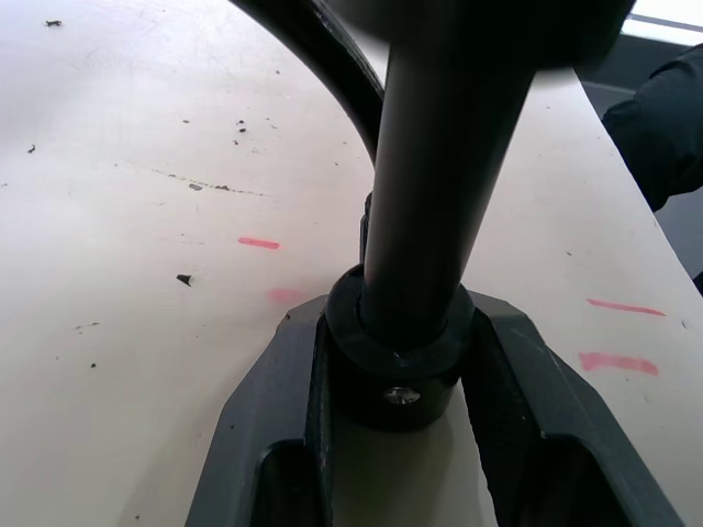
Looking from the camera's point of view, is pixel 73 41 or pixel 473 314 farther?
pixel 73 41

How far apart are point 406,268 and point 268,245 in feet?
0.221

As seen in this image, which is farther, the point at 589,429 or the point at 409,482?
the point at 409,482

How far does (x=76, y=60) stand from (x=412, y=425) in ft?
0.608

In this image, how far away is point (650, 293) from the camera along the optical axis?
0.132m

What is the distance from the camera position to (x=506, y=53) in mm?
45

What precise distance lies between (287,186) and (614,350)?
106 millimetres

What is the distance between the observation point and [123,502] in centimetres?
7.8

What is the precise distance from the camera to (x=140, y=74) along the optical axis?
171mm

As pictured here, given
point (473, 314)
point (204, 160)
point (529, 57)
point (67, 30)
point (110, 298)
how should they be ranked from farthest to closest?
point (67, 30), point (204, 160), point (110, 298), point (473, 314), point (529, 57)

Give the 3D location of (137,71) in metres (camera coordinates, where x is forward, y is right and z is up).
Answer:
(0.171, -0.088, 0.078)

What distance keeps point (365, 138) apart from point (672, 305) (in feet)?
0.372

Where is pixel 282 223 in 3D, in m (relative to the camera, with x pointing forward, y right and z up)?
(0.129, -0.022, 0.013)

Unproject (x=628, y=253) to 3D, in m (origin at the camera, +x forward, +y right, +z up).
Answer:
(0.145, 0.091, 0.005)

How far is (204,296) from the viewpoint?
10.9 cm

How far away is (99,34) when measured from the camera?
183 mm

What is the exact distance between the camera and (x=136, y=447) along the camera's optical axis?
8.4 centimetres

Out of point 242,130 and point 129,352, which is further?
point 242,130

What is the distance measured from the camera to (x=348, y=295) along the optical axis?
0.082 m

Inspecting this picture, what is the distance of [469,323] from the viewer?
0.257ft

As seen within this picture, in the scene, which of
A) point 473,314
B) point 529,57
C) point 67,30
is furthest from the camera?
point 67,30

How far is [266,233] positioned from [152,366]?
0.048 meters

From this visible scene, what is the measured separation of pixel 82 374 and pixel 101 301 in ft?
0.063
